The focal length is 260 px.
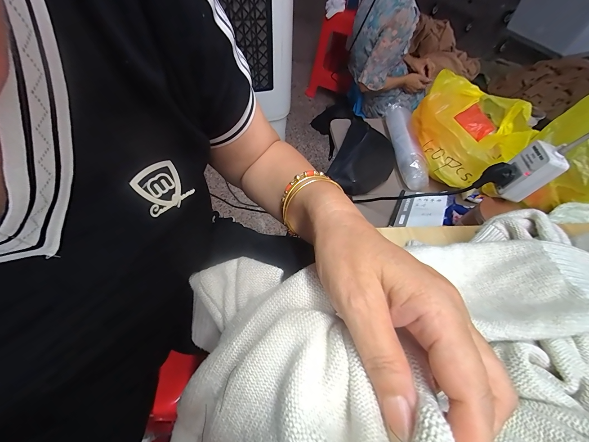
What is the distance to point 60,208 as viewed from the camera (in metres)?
0.15

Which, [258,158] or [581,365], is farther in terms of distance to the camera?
[258,158]

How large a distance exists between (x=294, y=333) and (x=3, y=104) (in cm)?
17.8

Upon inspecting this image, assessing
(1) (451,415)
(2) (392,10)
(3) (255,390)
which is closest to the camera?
(1) (451,415)

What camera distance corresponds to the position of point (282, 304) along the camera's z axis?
0.571 ft

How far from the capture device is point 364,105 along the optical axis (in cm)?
124.6

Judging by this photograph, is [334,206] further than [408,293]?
Yes

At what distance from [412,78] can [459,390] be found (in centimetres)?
133.5

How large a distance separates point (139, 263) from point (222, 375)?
203 mm

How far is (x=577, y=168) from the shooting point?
43.0 centimetres

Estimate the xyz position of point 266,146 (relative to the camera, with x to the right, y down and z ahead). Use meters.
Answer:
(-0.034, -0.090, 0.310)

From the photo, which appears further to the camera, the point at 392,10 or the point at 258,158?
the point at 392,10

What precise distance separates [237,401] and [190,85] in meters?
0.22

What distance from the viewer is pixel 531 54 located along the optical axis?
1.95 metres

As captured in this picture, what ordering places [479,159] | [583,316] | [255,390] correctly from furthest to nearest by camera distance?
[479,159] → [583,316] → [255,390]

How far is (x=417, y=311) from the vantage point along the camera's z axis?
0.391 feet

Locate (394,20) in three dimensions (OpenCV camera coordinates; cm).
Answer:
(35.6, -71.5, 90.9)

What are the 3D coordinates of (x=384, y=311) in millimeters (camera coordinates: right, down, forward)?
(44, 44, 126)

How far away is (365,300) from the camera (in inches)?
4.96

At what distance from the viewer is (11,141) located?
11.9 centimetres

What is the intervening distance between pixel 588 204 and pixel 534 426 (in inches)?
19.16

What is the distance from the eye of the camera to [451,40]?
1.51 metres

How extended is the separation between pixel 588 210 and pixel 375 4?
0.96m
